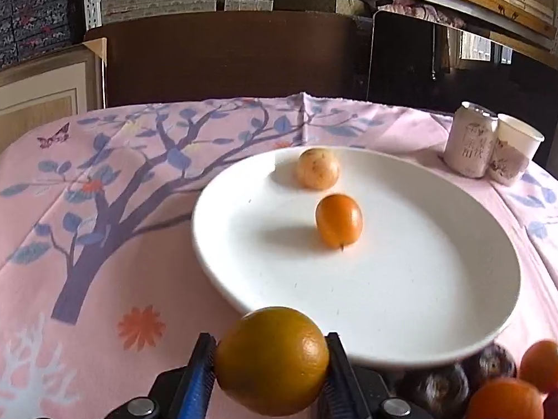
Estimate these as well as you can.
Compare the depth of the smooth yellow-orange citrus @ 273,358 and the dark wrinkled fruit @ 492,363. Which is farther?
the dark wrinkled fruit
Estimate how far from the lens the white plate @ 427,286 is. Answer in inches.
9in
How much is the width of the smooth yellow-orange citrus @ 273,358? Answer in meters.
0.03m
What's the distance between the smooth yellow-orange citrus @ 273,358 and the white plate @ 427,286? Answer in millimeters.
182mm
